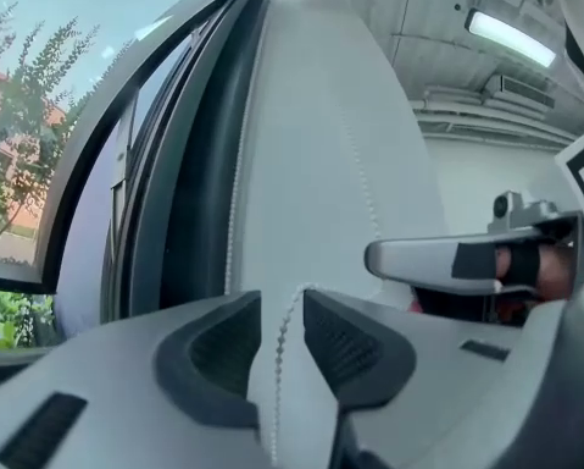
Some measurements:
Q1. please estimate depth for point x=389, y=87
A) 3.7 centimetres B) 6.4 centimetres C) 10.9 centimetres D) 18.7 centimetres
A1. D) 18.7 centimetres

Q2. Estimate how far from the lens point x=288, y=373 is.
A) 49.1 centimetres B) 28.4 centimetres C) 16.5 centimetres
A2. C) 16.5 centimetres

Q3. What's the z-distance of point x=315, y=176 from the camera?
A) 18.8 centimetres B) 41.3 centimetres
A3. A) 18.8 centimetres

Q4. does point x=151, y=117 exceed 41 centimetres in distance from the camera
A) Yes B) No
A4. B) No

